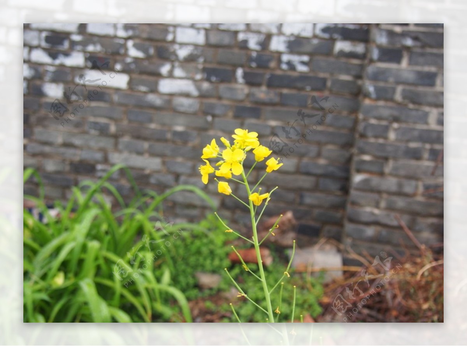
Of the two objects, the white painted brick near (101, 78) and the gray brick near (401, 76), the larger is the gray brick.
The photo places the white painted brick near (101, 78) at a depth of 8 ft.
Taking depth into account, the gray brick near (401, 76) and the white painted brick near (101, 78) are 4 ft apart.
